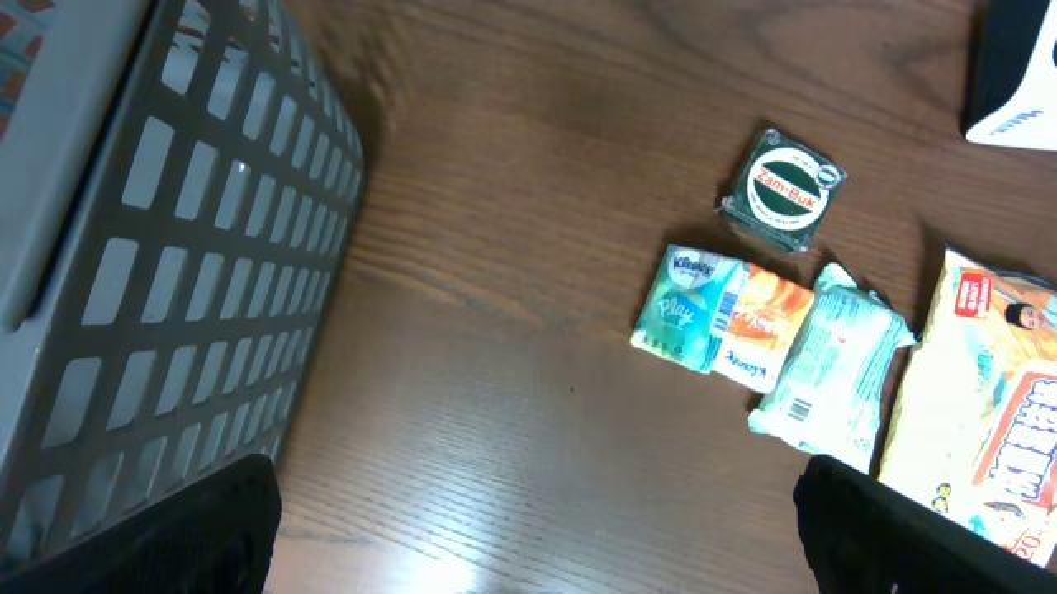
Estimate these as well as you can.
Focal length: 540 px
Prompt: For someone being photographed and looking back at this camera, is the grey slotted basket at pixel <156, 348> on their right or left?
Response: Right.

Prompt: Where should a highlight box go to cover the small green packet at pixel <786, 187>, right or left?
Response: Right.

